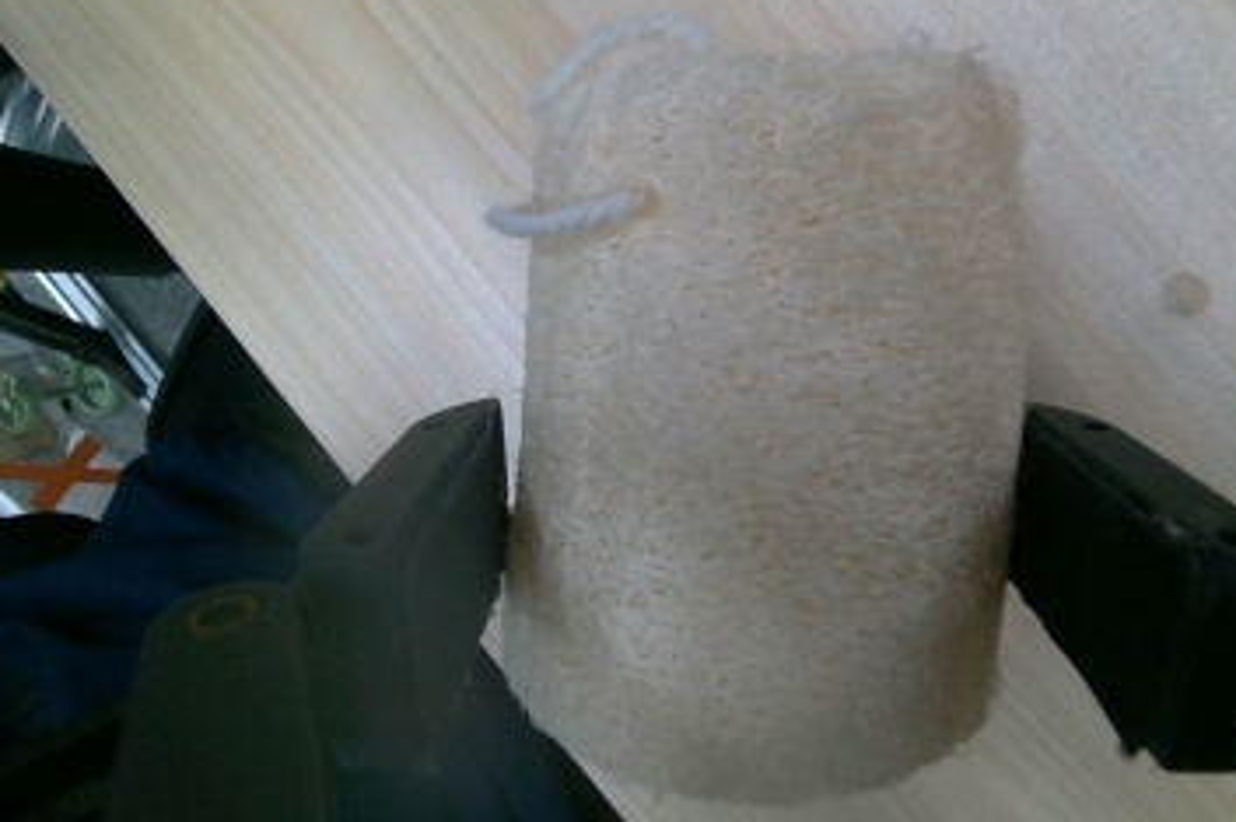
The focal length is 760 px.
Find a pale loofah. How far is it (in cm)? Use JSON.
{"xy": [772, 414], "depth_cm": 7.1}
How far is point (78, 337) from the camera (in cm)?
119.9
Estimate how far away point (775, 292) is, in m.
0.070
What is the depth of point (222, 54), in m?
0.164
